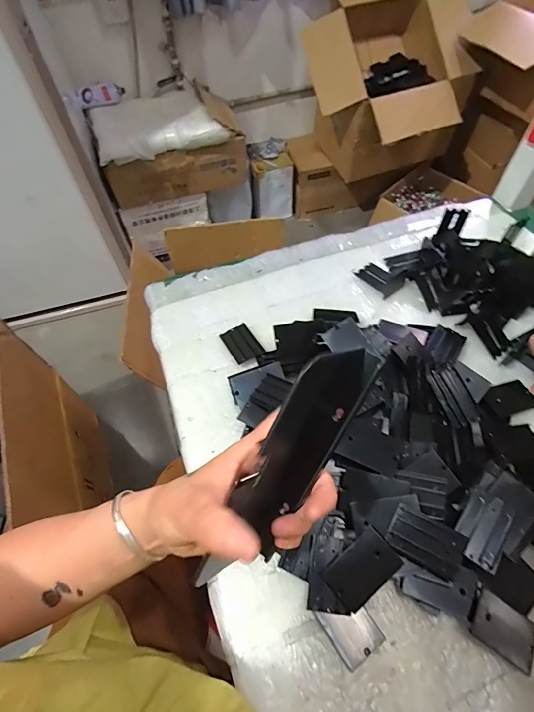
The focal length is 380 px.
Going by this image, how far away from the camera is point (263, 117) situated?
156.3cm

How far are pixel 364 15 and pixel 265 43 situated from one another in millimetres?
346

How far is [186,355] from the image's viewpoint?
1.470 feet

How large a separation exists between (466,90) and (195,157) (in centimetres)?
99.5

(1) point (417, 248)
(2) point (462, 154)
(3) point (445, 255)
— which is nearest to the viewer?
(3) point (445, 255)

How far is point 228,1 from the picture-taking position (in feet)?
3.76

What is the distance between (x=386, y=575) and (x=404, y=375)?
17.4 centimetres

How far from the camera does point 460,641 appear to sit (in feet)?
0.97

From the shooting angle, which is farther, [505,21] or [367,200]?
[367,200]

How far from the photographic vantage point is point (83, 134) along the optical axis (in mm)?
1317

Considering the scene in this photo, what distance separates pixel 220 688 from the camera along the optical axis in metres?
0.26

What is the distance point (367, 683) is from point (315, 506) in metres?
0.17

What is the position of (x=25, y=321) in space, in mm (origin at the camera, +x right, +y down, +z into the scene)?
(-960, -136, 1496)

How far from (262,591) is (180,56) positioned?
1.64 m

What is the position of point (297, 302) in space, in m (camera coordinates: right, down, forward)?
(0.039, -0.070, 0.490)

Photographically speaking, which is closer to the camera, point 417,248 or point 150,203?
point 417,248

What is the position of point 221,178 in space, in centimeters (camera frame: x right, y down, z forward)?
(-17.6, -68.3, 144.9)

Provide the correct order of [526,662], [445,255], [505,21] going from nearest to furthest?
[526,662] < [445,255] < [505,21]

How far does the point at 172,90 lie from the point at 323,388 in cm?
156.7

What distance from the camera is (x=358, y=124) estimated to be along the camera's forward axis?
1.34 metres

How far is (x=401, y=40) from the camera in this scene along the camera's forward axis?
4.466 feet

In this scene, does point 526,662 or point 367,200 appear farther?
point 367,200

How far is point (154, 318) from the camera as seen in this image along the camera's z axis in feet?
1.57
